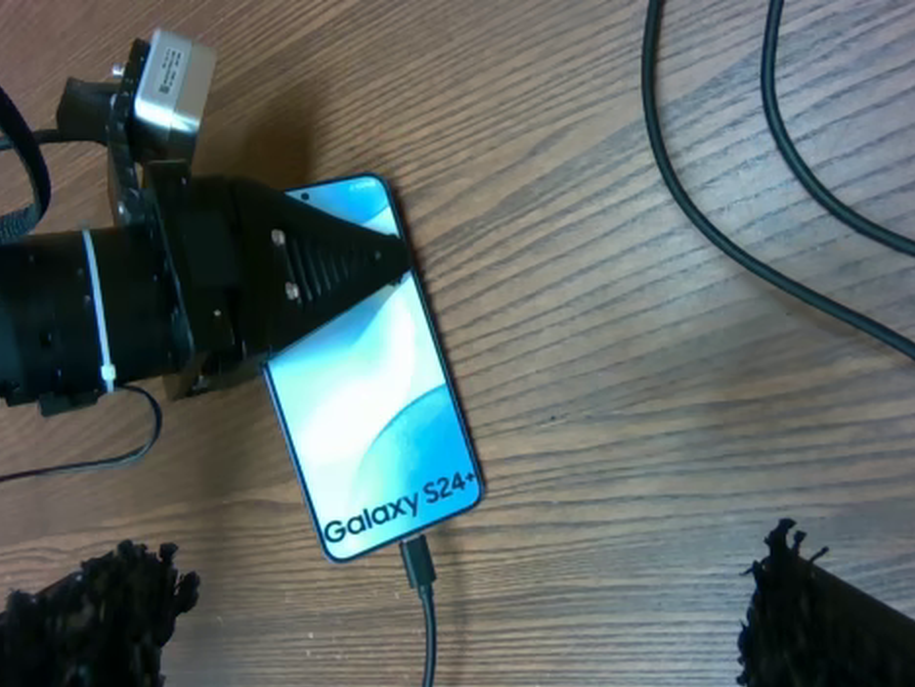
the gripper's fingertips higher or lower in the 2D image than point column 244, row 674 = higher
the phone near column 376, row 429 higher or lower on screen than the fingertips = higher
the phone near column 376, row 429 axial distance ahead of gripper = 174 mm
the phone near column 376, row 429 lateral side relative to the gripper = left
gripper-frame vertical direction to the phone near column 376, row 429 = down
